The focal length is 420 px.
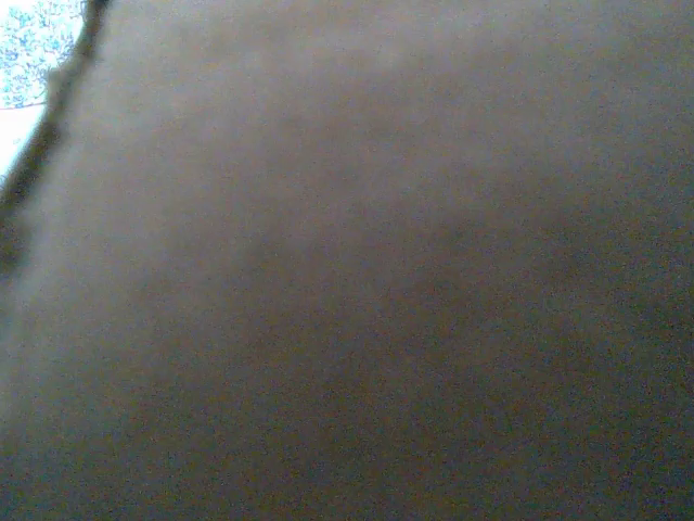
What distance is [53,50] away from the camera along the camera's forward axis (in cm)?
15.9

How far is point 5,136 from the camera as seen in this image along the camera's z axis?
157mm

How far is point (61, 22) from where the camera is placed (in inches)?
6.22

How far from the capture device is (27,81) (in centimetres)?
15.8
